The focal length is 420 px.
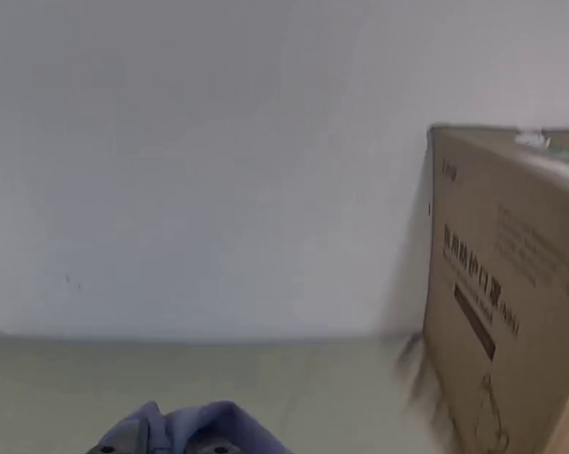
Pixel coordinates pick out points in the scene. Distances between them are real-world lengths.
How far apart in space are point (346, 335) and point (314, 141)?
0.489 meters

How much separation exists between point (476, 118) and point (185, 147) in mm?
677

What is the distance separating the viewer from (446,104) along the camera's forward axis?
0.902 m

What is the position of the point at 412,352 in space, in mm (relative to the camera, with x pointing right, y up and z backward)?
(322, -292, -980)

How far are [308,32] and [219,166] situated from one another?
0.362 m

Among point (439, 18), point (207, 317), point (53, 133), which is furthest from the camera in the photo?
point (207, 317)

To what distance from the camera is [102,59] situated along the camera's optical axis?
2.833ft

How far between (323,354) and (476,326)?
404mm

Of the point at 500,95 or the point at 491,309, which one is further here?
the point at 500,95

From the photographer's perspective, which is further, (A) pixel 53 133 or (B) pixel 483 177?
(A) pixel 53 133

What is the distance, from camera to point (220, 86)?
892mm

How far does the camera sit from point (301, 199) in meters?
0.972

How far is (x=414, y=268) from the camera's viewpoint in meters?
1.022

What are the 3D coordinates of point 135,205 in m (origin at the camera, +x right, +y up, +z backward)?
(-0.358, 0.055, -0.975)

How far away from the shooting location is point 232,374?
0.922 metres

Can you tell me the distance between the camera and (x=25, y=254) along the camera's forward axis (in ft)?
3.331

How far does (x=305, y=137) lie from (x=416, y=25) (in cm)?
36.0

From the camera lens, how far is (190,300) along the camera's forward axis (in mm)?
1048

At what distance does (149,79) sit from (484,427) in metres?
0.955

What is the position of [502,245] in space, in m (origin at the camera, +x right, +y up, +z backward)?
(0.336, -0.023, -0.601)

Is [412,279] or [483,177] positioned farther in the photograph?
[412,279]

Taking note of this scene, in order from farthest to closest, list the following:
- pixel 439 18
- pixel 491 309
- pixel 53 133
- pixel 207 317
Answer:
pixel 207 317 → pixel 53 133 → pixel 439 18 → pixel 491 309

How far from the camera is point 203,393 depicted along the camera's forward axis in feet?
2.812
